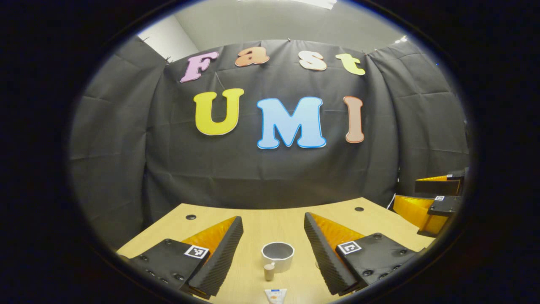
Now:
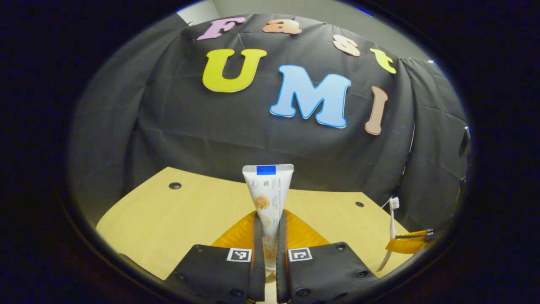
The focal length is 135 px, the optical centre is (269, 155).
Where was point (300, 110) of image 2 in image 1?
[283, 140]
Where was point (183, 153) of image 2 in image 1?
[193, 190]
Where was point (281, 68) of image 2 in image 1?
[259, 104]
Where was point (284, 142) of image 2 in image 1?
[276, 169]
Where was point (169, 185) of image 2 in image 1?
[186, 217]
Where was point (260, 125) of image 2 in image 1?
[252, 159]
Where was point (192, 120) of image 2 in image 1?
[195, 162]
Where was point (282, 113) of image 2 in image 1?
[268, 146]
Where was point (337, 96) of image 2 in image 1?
[312, 118]
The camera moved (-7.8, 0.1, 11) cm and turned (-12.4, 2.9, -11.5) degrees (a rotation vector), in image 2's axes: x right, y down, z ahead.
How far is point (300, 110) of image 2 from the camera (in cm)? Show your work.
In image 1: (283, 140)
Lens distortion: too large to triangulate
Depth ≈ 60.4 cm
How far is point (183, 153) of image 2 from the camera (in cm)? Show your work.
In image 1: (193, 190)
Lens distortion: too large to triangulate
Depth ≈ 65.8 cm
